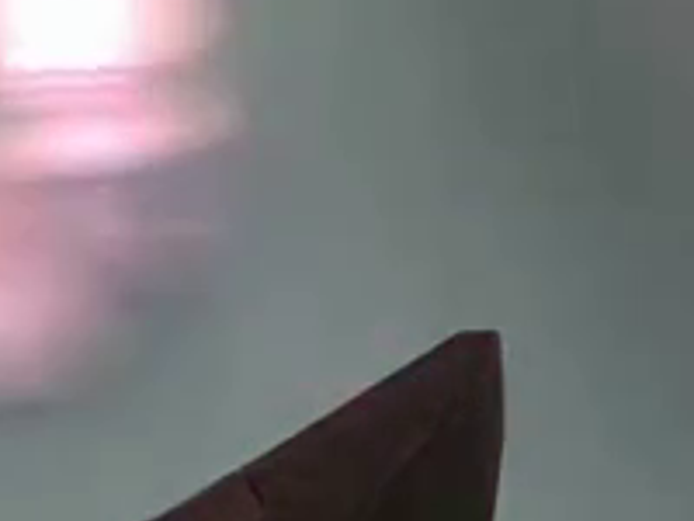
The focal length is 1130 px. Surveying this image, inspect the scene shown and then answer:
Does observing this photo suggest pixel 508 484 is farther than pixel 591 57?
No

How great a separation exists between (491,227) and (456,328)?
0.125ft

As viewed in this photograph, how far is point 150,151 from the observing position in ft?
0.913

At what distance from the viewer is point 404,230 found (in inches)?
13.53

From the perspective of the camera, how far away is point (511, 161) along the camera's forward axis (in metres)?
0.363

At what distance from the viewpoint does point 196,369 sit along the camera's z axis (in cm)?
31.3

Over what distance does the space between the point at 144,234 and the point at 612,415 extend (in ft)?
0.440

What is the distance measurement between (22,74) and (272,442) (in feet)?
0.354

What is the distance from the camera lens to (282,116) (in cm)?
36.4

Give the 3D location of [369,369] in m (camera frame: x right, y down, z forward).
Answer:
(0.007, 0.029, 0.317)

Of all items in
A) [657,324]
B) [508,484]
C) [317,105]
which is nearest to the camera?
[508,484]

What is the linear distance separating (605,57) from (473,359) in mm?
318

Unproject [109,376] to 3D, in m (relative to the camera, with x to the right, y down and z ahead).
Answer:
(-0.056, 0.028, 0.310)

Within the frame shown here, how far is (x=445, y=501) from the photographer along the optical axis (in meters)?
0.089

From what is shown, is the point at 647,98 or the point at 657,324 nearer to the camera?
the point at 657,324

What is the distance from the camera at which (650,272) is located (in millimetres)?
344

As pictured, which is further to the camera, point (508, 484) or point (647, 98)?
point (647, 98)

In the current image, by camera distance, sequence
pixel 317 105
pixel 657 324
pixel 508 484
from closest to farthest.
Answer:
1. pixel 508 484
2. pixel 657 324
3. pixel 317 105

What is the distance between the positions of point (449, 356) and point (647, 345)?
0.797 ft

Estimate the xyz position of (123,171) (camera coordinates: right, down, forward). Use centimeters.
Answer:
(-4.9, -2.1, 27.8)

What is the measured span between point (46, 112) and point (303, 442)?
196mm

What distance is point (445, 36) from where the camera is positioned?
0.392 meters

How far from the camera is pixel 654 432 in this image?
0.313 meters
